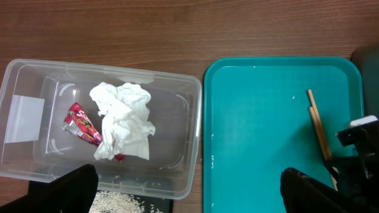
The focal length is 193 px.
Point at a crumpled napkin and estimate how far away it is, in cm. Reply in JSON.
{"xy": [121, 121], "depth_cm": 32.6}
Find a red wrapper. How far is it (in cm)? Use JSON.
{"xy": [83, 123], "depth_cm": 35.2}
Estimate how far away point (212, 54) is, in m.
0.402
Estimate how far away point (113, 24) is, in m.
0.418
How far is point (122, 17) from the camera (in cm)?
41.9
